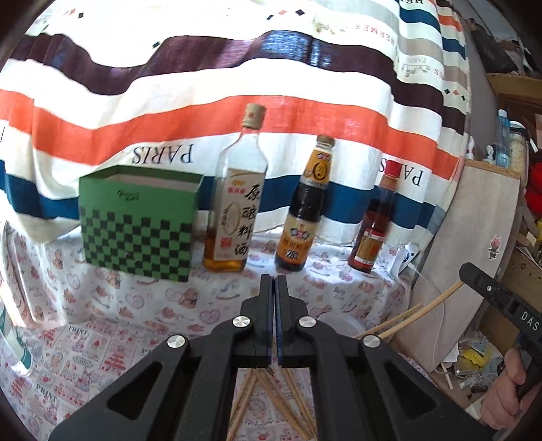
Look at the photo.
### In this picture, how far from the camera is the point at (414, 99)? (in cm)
Around 31.4 cm.

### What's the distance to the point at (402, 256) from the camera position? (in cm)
Around 44.7 cm.

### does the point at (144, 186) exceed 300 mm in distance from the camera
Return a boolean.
False

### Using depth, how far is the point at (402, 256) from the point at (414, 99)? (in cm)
Around 38.3 cm.

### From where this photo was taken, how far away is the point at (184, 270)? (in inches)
Around 10.5 in.

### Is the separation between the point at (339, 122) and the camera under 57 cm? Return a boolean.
True

